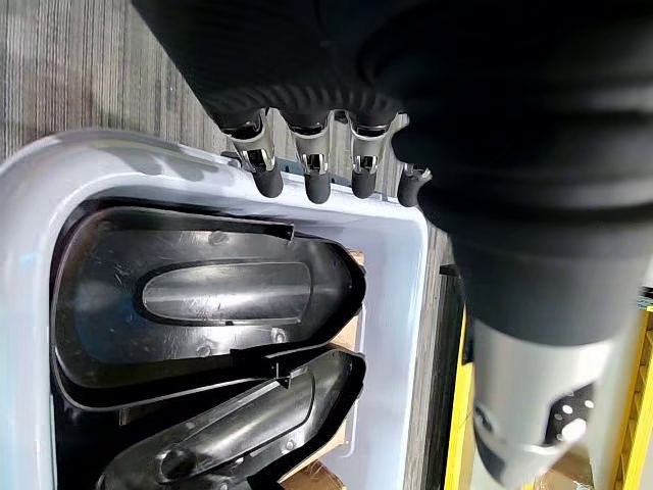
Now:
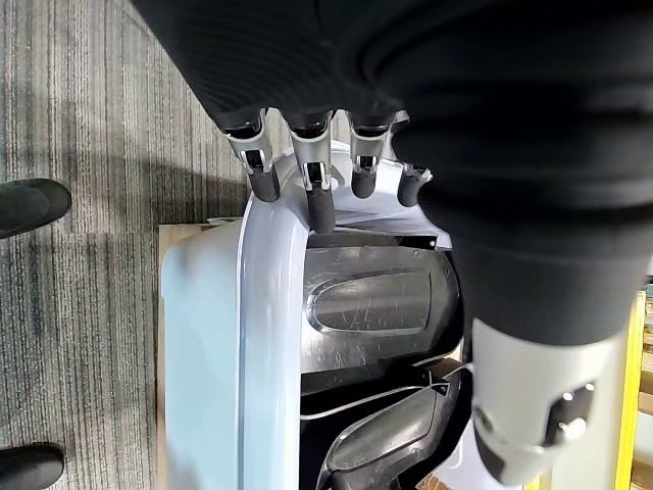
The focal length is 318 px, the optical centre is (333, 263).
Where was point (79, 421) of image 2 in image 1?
out of view
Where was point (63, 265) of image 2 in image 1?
out of view
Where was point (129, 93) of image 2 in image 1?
[14, 48]
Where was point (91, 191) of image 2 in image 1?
out of view
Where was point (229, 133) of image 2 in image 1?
on the gripper
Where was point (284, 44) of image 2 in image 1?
on the gripper
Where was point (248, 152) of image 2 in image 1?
on the gripper
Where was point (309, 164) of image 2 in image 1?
on the gripper
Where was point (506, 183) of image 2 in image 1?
on the gripper
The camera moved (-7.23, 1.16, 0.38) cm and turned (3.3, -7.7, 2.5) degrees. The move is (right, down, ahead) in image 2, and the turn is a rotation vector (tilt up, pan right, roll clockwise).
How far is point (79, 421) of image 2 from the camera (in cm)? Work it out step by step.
Match in image 1: out of view, so can't triangulate
Depth ≈ 48.0 cm
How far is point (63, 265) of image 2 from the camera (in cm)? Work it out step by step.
Match in image 1: out of view, so can't triangulate
Depth ≈ 46.1 cm
